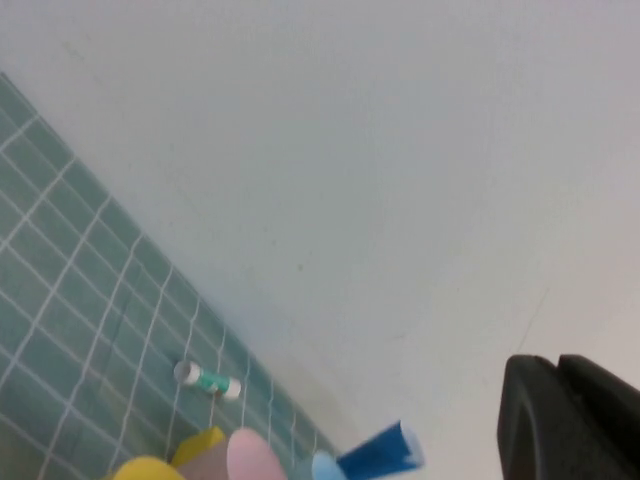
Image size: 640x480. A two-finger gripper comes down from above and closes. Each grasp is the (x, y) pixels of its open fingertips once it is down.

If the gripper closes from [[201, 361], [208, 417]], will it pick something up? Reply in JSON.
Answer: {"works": true}

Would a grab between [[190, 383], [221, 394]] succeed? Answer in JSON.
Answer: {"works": false, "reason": "too_narrow"}

